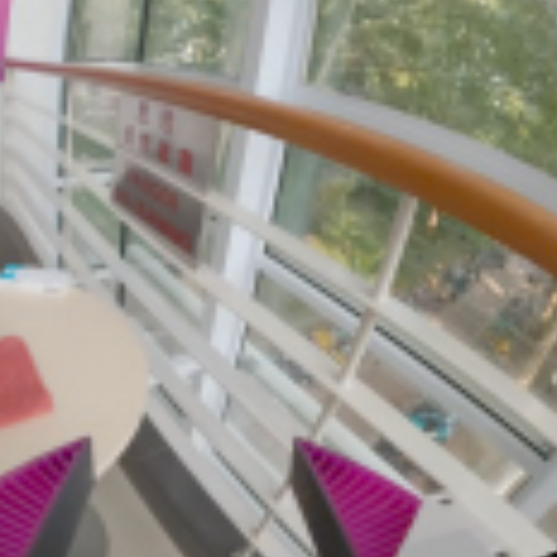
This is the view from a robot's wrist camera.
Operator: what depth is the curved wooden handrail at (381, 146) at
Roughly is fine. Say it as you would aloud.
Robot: forty-seven centimetres
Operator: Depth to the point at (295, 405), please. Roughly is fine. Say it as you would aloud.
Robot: two hundred thirty-two centimetres
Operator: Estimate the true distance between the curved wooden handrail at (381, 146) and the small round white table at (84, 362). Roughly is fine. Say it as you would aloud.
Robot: fifty-seven centimetres
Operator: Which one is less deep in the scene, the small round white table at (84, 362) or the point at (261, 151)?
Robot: the small round white table at (84, 362)
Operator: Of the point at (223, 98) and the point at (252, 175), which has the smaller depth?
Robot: the point at (223, 98)
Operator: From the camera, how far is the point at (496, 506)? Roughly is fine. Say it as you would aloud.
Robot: forty-five centimetres
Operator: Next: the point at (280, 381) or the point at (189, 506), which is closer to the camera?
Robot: the point at (189, 506)
